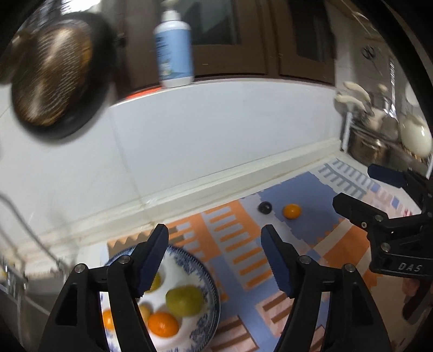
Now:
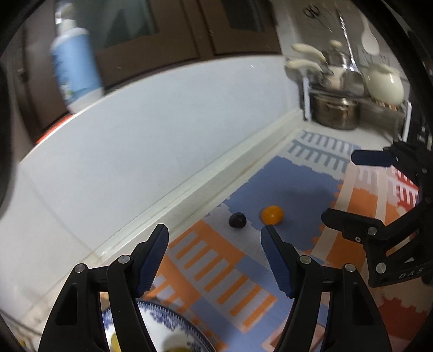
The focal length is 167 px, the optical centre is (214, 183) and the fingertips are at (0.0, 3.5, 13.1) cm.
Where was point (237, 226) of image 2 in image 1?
[263, 212]
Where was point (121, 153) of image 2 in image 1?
[194, 130]
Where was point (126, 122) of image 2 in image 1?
[205, 108]
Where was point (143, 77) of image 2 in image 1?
[222, 78]
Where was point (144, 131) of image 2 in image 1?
[215, 119]
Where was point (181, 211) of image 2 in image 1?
[224, 188]
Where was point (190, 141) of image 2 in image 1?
[247, 138]
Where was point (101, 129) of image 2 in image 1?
[185, 106]
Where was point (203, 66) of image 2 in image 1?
[269, 82]
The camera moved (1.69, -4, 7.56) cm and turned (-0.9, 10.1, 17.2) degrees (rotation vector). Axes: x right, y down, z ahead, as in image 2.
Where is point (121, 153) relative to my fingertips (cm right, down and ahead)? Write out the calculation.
Match in image 1: (194, 130)
Lens distortion: too large to triangulate
Estimated depth ~ 20.1 cm
Right of the camera ~ -12.8 cm
Down from the camera ~ -4.1 cm
Offset = (right, down, depth) - fingertips = (-12.8, -4.1, 20.1) - (0.0, 3.5, 13.1) = (-12.8, -7.6, 7.0) cm
Between the fingers? no
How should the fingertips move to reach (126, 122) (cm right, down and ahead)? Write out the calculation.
Match in image 1: (205, 108)
Lens distortion: too large to triangulate
Estimated depth ~ 19.0 cm
Right of the camera ~ -11.8 cm
Down from the camera ~ -8.3 cm
Offset = (right, down, depth) - fingertips = (-11.8, -8.3, 19.0) - (0.0, 3.5, 13.1) = (-11.8, -11.8, 5.9) cm
Between the fingers? no
